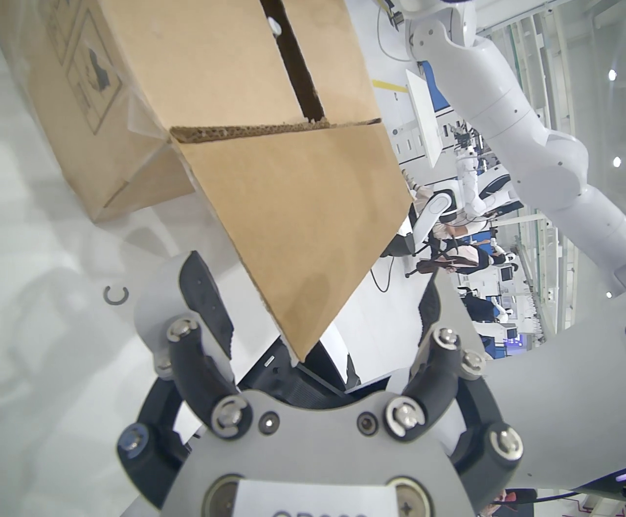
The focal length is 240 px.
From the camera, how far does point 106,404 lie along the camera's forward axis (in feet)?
0.593

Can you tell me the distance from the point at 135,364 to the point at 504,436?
262 millimetres

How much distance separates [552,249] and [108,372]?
795.4 centimetres

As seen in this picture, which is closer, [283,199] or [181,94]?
[181,94]

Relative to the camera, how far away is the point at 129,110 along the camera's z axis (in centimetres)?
9.7

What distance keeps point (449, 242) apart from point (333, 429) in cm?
279.7

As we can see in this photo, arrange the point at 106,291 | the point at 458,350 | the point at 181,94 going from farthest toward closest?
the point at 106,291 → the point at 181,94 → the point at 458,350

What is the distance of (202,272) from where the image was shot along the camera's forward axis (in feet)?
0.329

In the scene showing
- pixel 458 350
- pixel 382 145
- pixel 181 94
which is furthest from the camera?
pixel 382 145

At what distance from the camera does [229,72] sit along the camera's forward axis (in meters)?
0.122

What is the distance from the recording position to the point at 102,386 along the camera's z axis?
18.1 centimetres

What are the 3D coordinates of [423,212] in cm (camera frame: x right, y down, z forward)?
(88.5, -39.5, 196.1)

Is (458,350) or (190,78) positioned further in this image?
(190,78)

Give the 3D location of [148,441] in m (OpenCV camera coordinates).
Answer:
(-0.049, 0.052, 0.063)

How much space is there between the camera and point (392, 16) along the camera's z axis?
4.577m

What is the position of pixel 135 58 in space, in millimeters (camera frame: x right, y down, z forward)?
(-73, -80, 85)

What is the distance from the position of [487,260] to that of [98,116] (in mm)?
5004

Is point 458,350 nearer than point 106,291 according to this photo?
Yes

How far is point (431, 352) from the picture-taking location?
77 millimetres

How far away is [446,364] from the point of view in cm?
7.1

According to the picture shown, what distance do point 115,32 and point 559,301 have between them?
8.359m

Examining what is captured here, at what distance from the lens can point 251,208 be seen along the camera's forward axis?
0.410 ft

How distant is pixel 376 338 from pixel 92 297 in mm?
2152
